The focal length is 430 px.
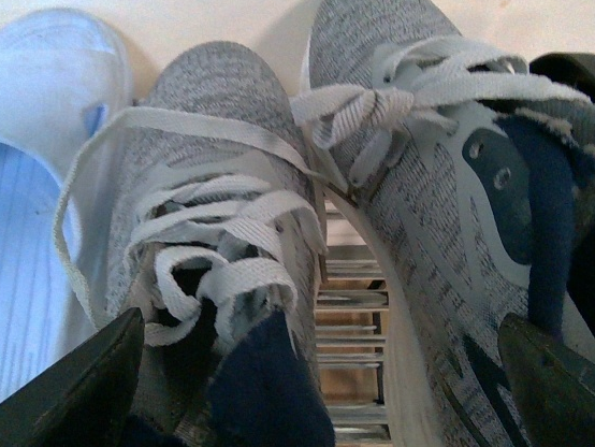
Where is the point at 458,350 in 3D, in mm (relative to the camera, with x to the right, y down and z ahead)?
(45, 36, 120)

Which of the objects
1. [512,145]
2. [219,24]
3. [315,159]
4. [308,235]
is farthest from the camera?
[219,24]

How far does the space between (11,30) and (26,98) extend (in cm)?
6.9

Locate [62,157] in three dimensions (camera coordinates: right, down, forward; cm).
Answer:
(-9.5, -2.7, 16.9)

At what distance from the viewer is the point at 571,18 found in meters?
0.24

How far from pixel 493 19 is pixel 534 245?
196 mm

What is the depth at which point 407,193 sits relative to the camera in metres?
0.14

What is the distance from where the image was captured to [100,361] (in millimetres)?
76

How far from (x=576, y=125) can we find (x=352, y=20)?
4.49 inches

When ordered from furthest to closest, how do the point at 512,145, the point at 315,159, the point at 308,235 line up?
the point at 315,159 → the point at 308,235 → the point at 512,145

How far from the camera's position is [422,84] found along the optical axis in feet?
0.45

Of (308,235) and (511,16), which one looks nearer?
(308,235)

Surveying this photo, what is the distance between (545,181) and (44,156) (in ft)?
0.55

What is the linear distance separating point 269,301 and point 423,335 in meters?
0.07

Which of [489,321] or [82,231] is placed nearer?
[489,321]

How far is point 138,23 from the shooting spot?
231 mm

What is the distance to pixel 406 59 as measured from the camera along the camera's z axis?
0.514 feet

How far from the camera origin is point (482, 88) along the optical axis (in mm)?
124

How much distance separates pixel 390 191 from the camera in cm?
15.1

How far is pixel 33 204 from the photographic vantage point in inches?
7.79

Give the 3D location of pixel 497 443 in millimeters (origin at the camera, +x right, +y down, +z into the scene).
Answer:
(51, 56, 108)

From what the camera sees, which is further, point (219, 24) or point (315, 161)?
point (219, 24)

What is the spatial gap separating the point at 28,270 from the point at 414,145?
0.17 metres
